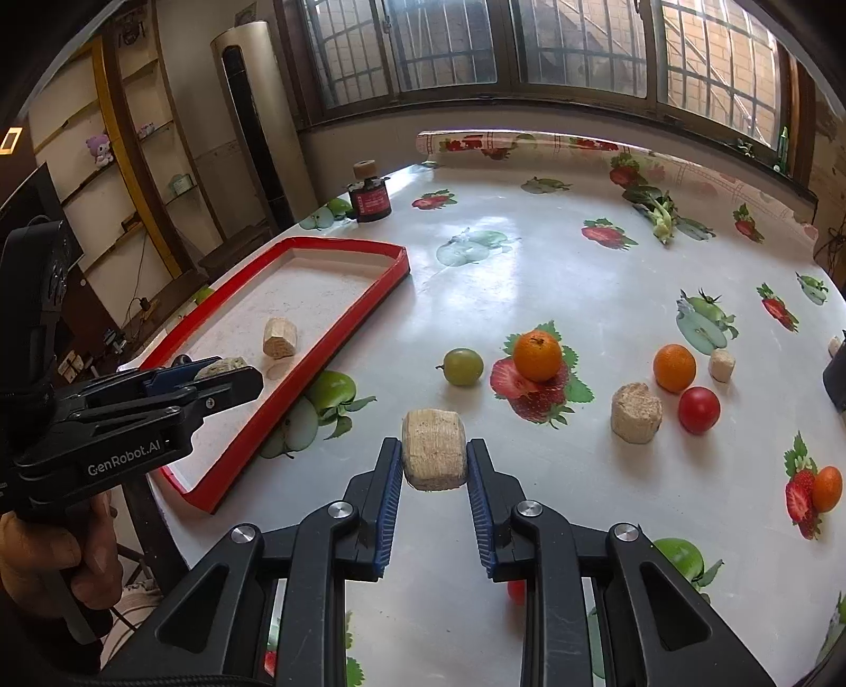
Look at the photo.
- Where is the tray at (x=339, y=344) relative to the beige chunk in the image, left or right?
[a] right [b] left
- [b]
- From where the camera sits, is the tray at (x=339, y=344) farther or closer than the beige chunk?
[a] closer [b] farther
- [b]
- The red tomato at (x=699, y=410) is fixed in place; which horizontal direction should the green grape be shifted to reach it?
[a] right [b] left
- [a]
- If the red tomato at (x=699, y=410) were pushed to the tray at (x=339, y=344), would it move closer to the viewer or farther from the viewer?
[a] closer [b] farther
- [b]
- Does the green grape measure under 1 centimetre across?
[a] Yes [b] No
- [b]
